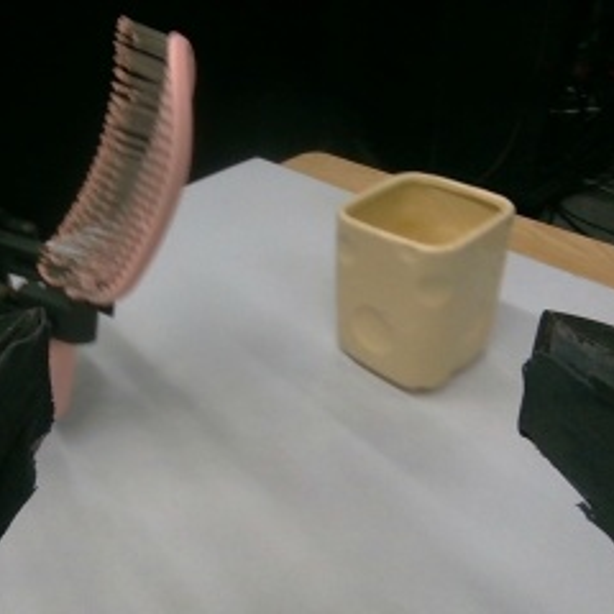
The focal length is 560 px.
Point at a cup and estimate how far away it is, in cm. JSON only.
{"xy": [423, 226], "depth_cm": 37.2}
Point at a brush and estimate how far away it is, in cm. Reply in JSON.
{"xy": [101, 249], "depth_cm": 23.9}
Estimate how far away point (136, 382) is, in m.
0.39
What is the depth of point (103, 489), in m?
0.32
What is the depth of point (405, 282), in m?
0.30
